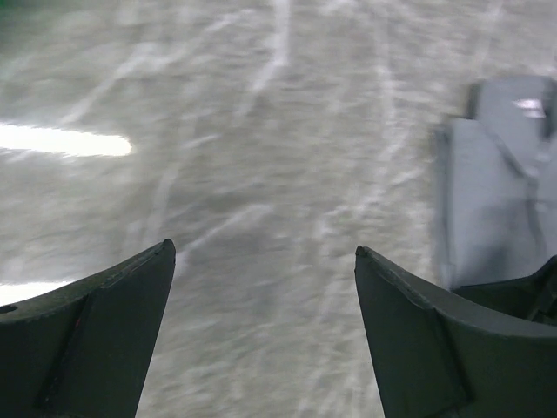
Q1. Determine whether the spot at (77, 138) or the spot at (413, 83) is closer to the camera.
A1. the spot at (77, 138)

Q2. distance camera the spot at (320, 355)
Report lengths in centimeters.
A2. 34.2 cm

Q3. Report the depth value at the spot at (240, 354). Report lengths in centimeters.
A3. 30.8 cm

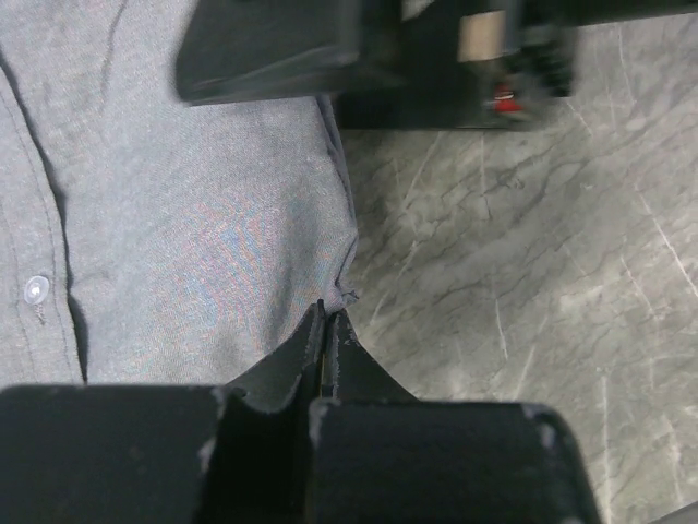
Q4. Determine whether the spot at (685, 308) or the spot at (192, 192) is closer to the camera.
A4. the spot at (192, 192)

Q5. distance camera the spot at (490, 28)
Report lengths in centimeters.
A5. 8.7 cm

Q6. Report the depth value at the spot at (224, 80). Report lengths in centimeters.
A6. 11.1 cm

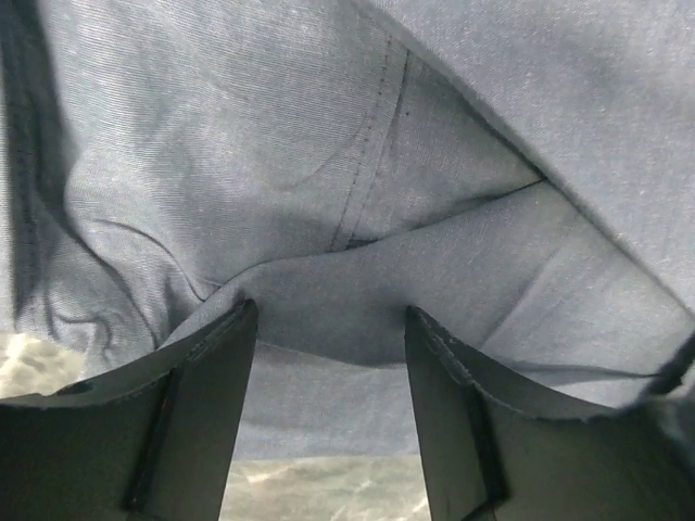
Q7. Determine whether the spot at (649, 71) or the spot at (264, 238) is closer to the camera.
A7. the spot at (649, 71)

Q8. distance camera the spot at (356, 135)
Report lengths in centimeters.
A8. 12.1 cm

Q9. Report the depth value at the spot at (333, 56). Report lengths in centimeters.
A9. 11.0 cm

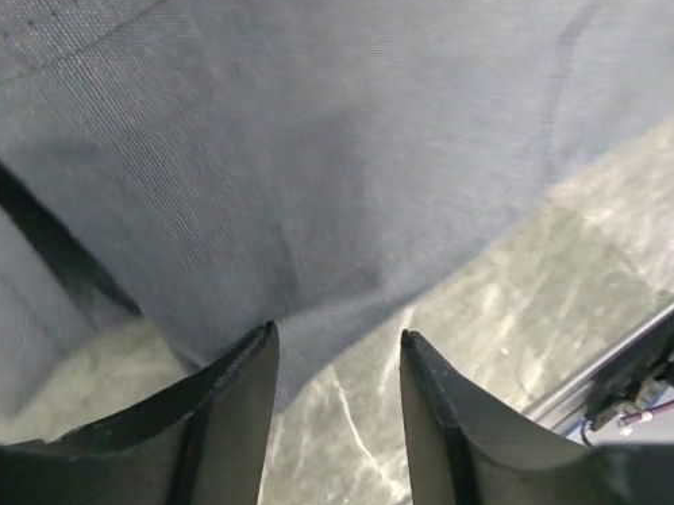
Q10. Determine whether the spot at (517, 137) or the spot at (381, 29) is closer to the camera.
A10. the spot at (381, 29)

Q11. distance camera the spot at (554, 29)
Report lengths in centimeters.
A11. 17.3 cm

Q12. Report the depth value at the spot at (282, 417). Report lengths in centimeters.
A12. 20.0 cm

